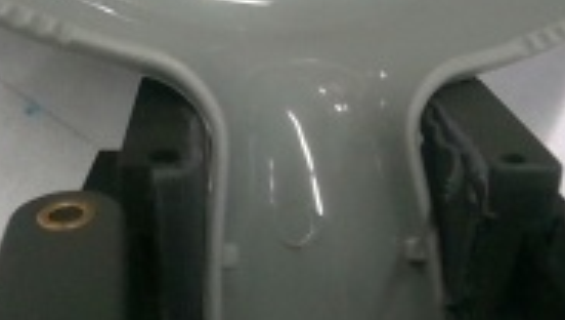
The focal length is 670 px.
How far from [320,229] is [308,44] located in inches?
1.36

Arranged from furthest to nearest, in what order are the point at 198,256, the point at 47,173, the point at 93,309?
the point at 47,173 → the point at 198,256 → the point at 93,309

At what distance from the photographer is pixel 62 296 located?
64 mm

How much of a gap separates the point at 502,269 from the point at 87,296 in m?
0.051

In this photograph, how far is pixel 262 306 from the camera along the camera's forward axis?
0.086 metres

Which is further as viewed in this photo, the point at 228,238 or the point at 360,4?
the point at 360,4

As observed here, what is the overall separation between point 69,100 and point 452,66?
6.7 cm

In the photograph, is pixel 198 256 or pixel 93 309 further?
pixel 198 256

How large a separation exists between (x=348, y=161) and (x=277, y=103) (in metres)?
0.014

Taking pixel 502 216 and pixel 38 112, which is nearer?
pixel 502 216

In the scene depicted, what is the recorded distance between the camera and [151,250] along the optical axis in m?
0.082

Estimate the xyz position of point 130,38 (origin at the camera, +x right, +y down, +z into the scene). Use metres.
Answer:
(-0.021, -0.017, 0.092)

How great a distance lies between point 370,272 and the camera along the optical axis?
8.7cm

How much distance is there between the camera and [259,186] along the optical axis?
0.093 m

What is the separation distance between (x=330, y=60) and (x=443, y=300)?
4.0cm

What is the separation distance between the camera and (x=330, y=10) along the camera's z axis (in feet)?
0.400

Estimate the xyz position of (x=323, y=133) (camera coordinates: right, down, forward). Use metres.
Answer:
(0.006, -0.004, 0.096)

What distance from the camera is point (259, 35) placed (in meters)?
0.113

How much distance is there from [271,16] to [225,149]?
0.036 meters

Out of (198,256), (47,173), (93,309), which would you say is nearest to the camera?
(93,309)

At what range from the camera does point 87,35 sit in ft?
0.290

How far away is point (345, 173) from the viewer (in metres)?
0.093

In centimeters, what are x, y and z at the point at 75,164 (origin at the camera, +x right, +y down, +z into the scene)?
(-3.7, 0.1, 11.8)
